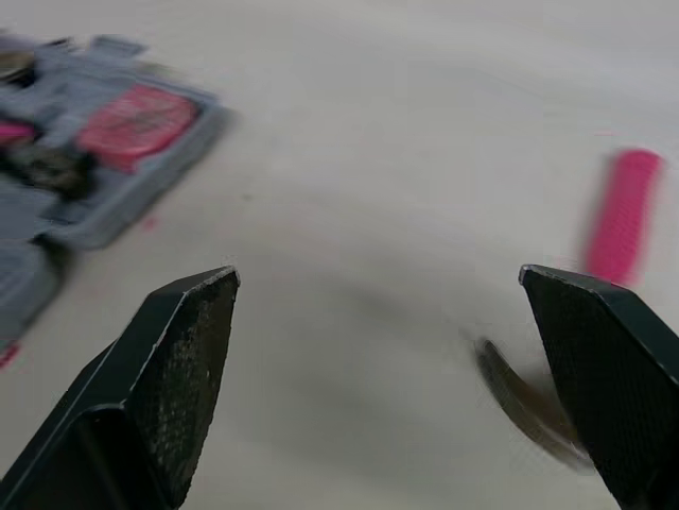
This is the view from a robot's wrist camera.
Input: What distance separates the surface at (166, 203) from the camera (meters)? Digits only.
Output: 0.227
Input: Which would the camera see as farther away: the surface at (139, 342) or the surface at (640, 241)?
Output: surface at (640, 241)
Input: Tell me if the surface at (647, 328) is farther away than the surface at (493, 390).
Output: No.
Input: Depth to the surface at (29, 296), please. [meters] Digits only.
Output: 0.175
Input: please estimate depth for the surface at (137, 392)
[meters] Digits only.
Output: 0.056
